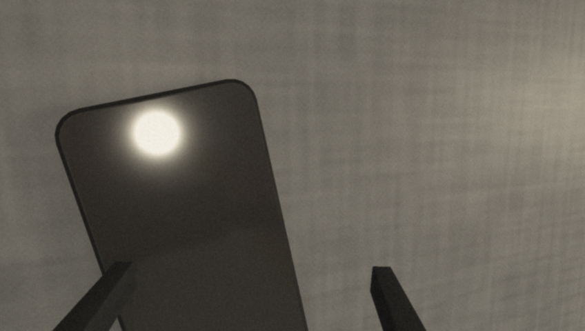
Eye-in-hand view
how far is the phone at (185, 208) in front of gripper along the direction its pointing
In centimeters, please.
around 1.6 cm
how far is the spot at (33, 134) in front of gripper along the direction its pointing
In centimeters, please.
around 1.2 cm
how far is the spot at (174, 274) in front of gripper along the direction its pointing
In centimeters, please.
around 1.0 cm
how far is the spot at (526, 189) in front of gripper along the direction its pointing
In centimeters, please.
around 8.6 cm
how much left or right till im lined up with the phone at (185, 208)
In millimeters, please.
left: 25 mm
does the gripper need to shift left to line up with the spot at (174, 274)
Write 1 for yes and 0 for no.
1
